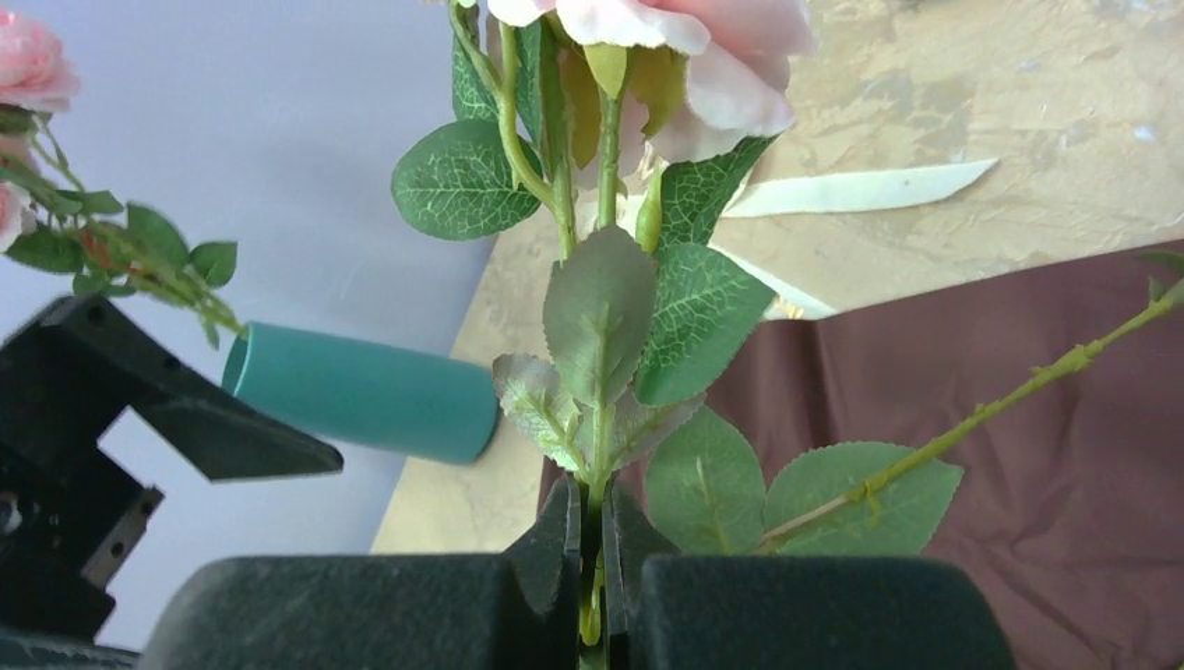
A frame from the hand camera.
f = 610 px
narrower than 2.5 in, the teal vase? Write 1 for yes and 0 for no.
0
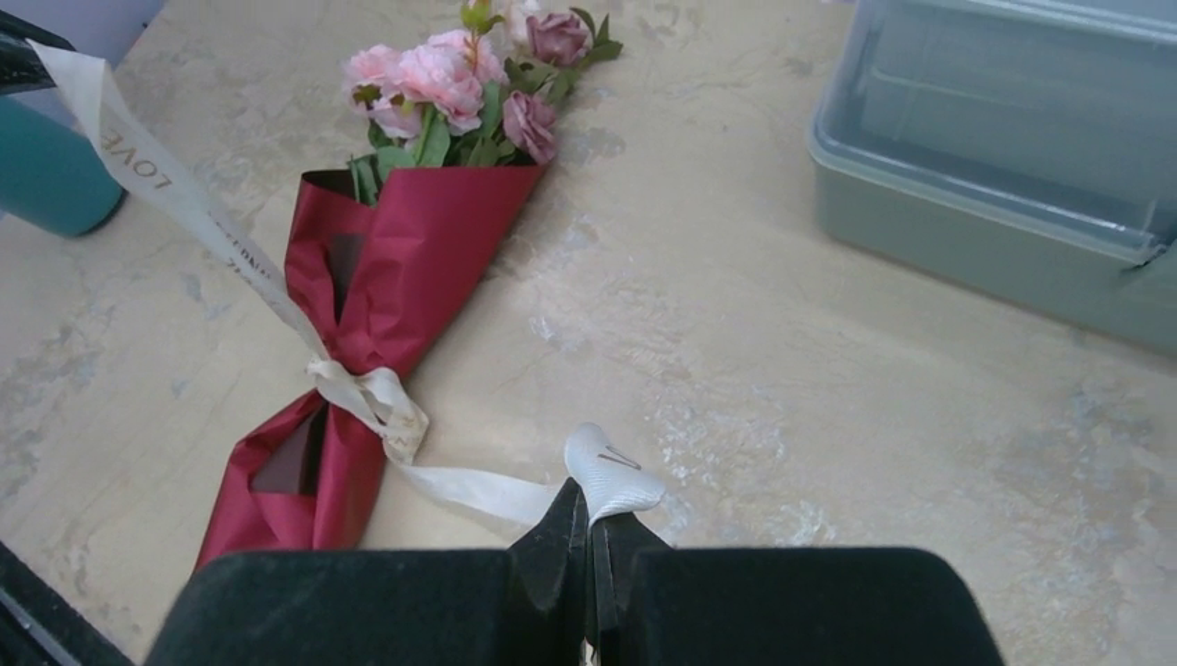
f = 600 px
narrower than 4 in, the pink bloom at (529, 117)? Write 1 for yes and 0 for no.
1
